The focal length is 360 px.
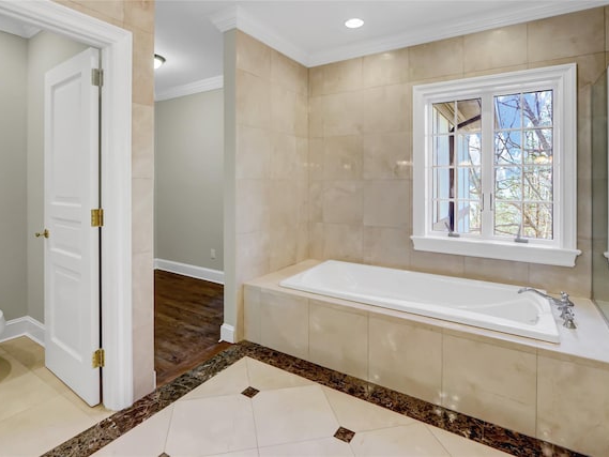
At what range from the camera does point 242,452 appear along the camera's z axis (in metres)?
1.71

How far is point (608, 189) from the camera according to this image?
224 centimetres

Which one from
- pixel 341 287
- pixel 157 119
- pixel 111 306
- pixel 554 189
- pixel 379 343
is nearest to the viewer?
pixel 111 306

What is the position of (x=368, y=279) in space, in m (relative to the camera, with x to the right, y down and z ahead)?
(0.59, 0.48, 3.33)

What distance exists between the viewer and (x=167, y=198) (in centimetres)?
514

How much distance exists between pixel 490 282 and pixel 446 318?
1020 mm

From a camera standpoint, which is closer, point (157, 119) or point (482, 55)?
point (482, 55)

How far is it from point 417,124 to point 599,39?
1.29 metres

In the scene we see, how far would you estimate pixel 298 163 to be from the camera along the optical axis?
3.62 metres

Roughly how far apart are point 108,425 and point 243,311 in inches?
49.9

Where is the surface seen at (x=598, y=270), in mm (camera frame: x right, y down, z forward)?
(1971, 280, 2443)

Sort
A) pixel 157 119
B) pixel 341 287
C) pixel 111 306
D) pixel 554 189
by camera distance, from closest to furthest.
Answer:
pixel 111 306 < pixel 554 189 < pixel 341 287 < pixel 157 119

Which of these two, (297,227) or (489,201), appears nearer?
(489,201)

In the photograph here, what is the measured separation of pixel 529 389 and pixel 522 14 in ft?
8.51

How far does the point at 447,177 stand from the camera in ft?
10.6

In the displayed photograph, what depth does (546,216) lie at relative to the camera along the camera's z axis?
2835 mm

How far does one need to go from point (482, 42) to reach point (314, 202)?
2001mm

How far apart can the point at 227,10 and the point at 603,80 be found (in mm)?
2639

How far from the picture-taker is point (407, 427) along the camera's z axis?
1.92 m

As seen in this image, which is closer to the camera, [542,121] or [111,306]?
[111,306]

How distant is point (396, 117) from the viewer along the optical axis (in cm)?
326

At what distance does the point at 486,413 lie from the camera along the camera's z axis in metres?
1.99

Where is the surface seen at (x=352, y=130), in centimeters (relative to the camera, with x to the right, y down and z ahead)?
(47, -96, 349)
